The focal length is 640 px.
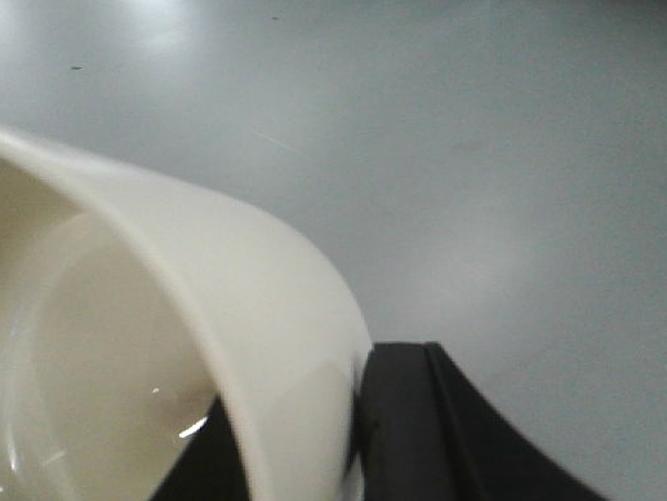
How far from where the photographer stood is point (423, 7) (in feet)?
7.327

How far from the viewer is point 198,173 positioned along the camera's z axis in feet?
5.476

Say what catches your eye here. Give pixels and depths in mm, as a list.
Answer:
- white bin (119, 355): 178 mm

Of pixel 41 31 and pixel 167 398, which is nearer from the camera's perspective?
pixel 167 398

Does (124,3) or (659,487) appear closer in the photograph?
(659,487)

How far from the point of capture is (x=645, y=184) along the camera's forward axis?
1596 millimetres

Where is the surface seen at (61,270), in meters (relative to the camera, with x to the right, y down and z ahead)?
(-0.072, 0.005, 0.170)

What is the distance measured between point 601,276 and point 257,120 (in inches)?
39.62

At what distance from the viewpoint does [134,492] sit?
0.176 meters

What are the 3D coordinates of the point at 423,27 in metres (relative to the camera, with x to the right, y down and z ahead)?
(0.307, -0.761, 2.137)

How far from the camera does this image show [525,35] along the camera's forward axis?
2077 millimetres

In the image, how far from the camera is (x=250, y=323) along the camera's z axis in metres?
0.113

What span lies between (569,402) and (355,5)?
160.9 cm

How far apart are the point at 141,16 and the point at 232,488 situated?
2.441 metres

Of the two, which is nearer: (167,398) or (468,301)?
(167,398)

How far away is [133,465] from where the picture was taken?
178 mm

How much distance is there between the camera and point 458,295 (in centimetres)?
138.7

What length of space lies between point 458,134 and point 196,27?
1.045 meters
